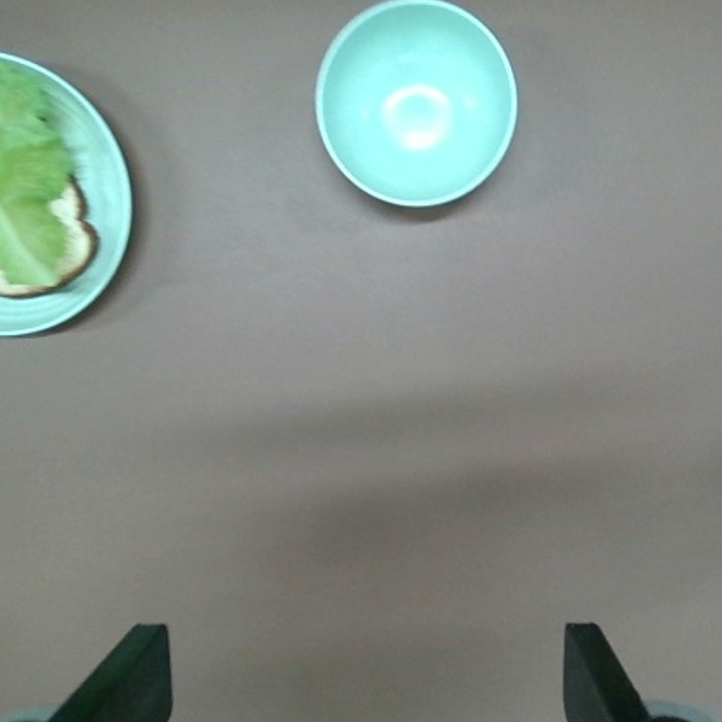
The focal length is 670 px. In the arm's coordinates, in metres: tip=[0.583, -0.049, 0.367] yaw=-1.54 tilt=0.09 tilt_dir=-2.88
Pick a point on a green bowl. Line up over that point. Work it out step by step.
Green bowl: pixel (415, 80)
Going straight down, the gripper lands at: (388, 381)
Gap right in the picture ≈ 0.025 m
Gap up in the picture ≈ 0.220 m
Picture right, in the arm's axes = (cos(yaw), sin(yaw)) = (cos(-1.54), sin(-1.54)) = (0.031, -1.000)
Picture up, in the arm's axes = (-sin(yaw), cos(yaw)) = (1.000, 0.031)
Move = gap right × picture right + gap up × picture up = 0.025 × (0.031, -1.000) + 0.220 × (1.000, 0.031) = (0.221, -0.018) m
Goal = tip + move = (0.583, -0.049) + (0.221, -0.018) = (0.804, -0.067) m
Distance to move = √(0.221² + (-0.018)²) = 0.222 m
Lined up before moving (within 0.02 m)? 0.222 ≥ 0.02, so no
